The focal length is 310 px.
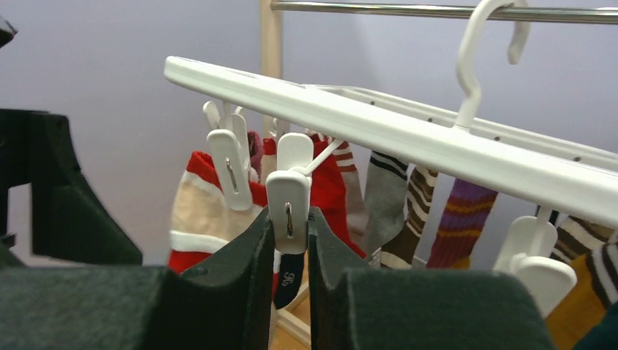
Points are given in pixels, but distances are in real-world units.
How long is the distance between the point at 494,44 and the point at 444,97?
0.370 feet

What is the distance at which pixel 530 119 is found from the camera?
512 millimetres

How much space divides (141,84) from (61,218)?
47.9cm

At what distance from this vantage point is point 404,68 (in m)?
0.620

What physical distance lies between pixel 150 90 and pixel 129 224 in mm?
295

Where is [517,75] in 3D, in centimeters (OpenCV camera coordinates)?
(34.7, -16.0, 50.8)

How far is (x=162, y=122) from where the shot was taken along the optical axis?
66.5cm

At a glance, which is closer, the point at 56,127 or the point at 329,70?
the point at 56,127

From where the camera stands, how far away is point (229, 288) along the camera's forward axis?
0.055 m

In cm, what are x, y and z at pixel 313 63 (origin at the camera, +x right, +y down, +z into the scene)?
(1.7, -26.0, 74.6)

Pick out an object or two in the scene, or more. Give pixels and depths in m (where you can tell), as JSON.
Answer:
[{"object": "navy sock", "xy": [289, 281]}, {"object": "white clip", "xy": [288, 211], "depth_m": 0.127}]

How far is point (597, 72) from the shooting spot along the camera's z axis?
0.446m

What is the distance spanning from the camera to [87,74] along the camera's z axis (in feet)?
1.779

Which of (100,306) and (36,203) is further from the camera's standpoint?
(36,203)

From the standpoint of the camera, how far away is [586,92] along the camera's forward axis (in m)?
0.458

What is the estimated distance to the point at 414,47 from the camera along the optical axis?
59.7 cm

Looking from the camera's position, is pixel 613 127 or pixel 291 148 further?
pixel 613 127

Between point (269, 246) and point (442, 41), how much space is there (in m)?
0.586
